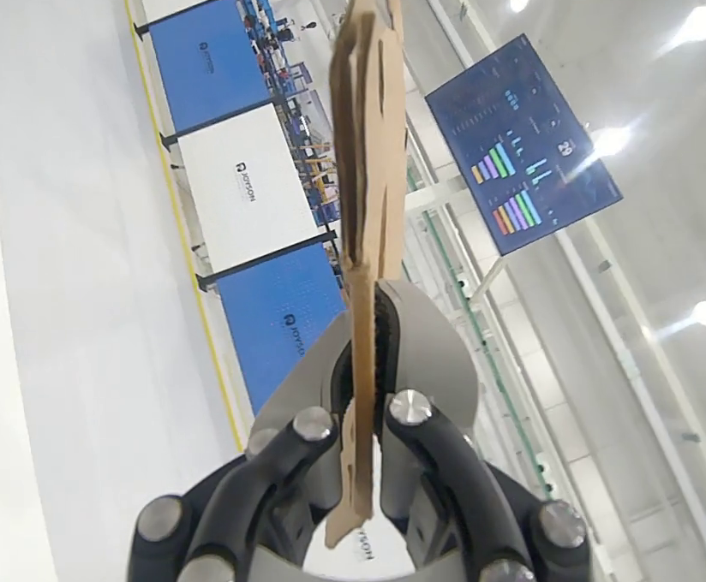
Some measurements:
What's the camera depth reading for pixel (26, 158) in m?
1.97 metres
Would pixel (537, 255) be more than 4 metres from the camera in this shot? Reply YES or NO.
YES
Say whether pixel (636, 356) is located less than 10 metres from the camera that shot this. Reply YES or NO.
YES
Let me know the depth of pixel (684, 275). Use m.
4.48 metres
